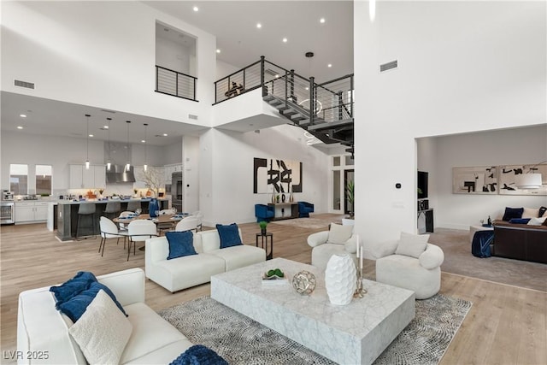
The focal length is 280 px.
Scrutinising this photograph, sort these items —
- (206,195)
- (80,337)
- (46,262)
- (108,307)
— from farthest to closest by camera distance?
1. (206,195)
2. (46,262)
3. (108,307)
4. (80,337)

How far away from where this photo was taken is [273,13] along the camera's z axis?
7676 millimetres

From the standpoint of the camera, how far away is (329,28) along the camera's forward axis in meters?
8.41

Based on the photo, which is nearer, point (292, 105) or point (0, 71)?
point (0, 71)

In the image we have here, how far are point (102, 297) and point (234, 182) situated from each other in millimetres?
8071

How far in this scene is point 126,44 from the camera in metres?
7.11

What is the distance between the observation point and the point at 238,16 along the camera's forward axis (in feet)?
25.9

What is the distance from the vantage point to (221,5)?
742 cm

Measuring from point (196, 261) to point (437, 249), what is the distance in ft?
10.6

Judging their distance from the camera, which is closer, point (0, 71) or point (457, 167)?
point (0, 71)

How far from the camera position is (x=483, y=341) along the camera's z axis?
2.54 metres

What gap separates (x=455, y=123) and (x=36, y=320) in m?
5.48

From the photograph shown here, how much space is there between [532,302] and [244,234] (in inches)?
234

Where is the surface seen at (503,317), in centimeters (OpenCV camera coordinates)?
(250, 147, 300)

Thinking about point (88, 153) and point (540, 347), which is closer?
point (540, 347)

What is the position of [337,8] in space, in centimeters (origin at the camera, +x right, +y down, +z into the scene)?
(172, -470, 743)

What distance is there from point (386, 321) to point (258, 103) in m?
6.28

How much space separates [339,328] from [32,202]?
12140 millimetres

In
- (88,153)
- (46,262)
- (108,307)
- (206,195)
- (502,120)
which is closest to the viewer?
(108,307)

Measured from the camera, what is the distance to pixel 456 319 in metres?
2.94

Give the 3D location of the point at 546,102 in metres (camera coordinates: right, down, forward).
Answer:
(3.71, -1.09, 3.75)

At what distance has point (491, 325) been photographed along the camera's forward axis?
2.83 metres

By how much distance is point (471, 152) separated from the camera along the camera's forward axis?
8.42 m
